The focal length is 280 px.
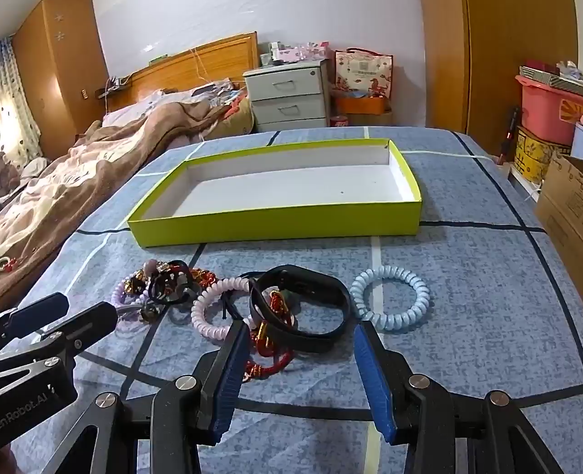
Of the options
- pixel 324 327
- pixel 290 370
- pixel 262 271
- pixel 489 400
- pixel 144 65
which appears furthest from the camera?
pixel 144 65

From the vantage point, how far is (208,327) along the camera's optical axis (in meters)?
0.171

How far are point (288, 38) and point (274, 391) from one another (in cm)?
193.2

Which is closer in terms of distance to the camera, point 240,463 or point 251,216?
point 240,463

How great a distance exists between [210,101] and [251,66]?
1.340 ft

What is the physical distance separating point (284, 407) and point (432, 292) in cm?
12.3

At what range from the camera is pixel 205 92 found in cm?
147.5

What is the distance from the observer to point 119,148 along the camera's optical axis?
3.453 ft

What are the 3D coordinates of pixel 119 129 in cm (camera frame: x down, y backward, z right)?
(-72.1, -148.2, -112.2)

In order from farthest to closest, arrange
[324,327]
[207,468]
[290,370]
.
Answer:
[324,327] → [290,370] → [207,468]

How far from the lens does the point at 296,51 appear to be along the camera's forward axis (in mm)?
1417

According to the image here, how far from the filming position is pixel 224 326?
6.67 inches

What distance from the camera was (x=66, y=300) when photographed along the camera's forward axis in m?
0.158

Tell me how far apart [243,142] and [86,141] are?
186.9cm

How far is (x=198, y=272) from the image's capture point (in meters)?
0.214

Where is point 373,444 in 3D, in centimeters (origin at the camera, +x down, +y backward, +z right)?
(10.0, -10.4, 4.0)

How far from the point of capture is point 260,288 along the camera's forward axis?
0.570 ft

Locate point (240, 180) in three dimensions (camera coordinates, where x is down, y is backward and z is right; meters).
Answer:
(-0.071, -0.347, -0.065)

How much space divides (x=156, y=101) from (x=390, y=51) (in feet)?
5.088

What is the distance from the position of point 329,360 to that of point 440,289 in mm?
92

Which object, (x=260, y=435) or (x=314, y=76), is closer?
(x=260, y=435)

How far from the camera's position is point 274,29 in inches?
57.69

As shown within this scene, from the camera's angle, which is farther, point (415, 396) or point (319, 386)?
point (319, 386)
